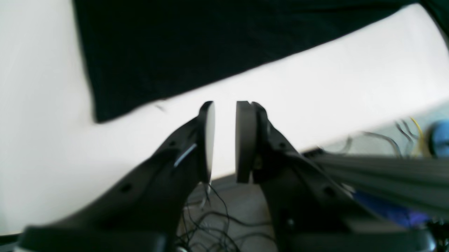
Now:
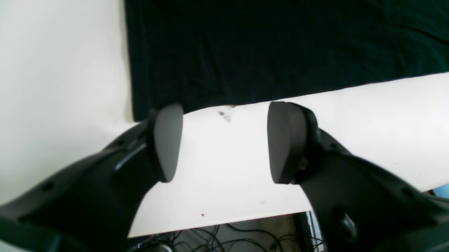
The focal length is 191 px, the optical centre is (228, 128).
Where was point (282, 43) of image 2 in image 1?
[196, 45]
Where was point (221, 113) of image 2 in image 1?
[157, 106]
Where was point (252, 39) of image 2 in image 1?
[173, 46]
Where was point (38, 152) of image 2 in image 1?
[35, 156]
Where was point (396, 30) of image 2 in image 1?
[284, 17]
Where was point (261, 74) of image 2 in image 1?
[183, 71]
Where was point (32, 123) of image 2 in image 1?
[28, 136]
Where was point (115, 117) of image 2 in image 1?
[83, 122]
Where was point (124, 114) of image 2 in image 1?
[89, 119]
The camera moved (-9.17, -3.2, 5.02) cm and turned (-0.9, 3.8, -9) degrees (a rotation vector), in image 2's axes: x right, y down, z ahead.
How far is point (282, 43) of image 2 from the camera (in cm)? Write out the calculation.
In image 1: (196, 45)
Lens distortion: small
With the camera's turn undone = (196, 45) rotated by (0.9, -3.8, 9) degrees = (197, 35)
Parallax in x = 197 − 282 = -85 px
Pixels from centre = 197 − 228 = -31 px
Depth = (focal length × move right − pixels from centre × move ahead) ÷ parallax = (191 × (-9.17) − (-31) × 5.02) ÷ (-85) = (-1751.47 − (-155.62)) ÷ (-85) = -1595.85 ÷ (-85) = 18.8 cm
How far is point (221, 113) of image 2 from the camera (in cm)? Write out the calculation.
In image 1: (157, 106)
Lens distortion: small
With the camera's turn undone = (157, 106) rotated by (0.9, -3.8, 9) degrees = (147, 90)
Parallax in x = 147 − 221 = -74 px
Pixels from centre = 147 − 228 = -81 px
Depth = (focal length × move right − pixels from centre × move ahead) ÷ parallax = (191 × (-9.17) − (-81) × 5.02) ÷ (-74) = (-1751.47 − (-406.62)) ÷ (-74) = -1344.85 ÷ (-74) = 18.2 cm
